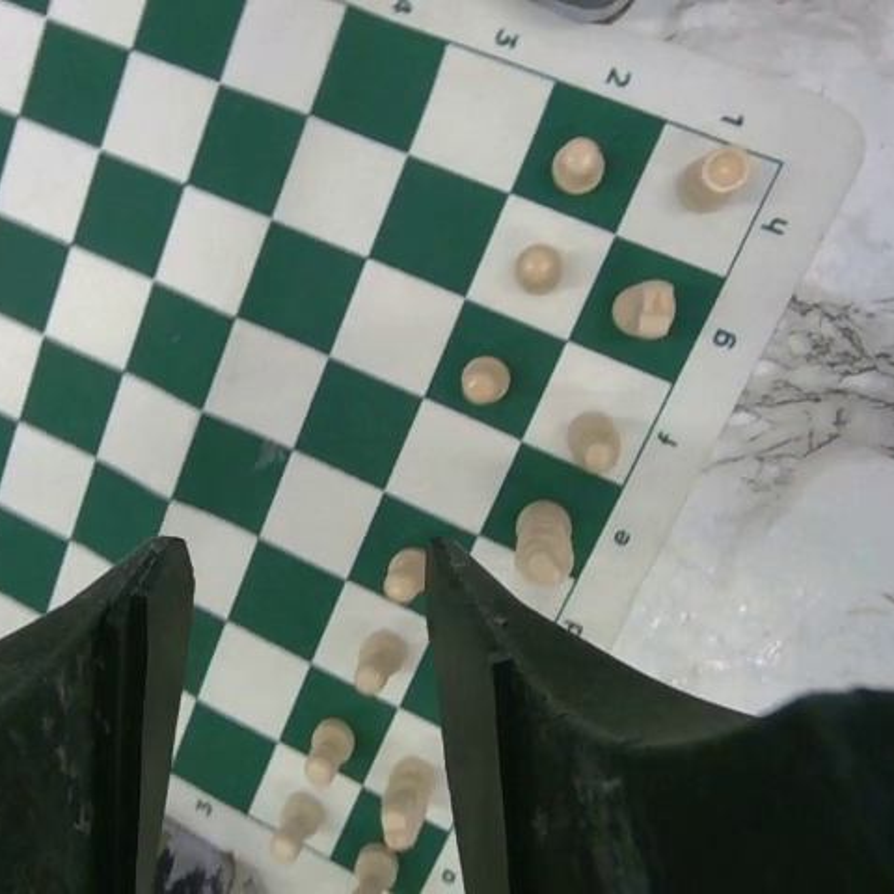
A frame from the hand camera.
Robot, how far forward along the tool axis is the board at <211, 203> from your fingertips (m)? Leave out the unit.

0.175

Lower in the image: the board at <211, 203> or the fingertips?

the fingertips

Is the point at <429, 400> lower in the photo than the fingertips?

no

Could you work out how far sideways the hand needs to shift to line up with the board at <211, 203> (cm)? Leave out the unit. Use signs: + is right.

-3.9

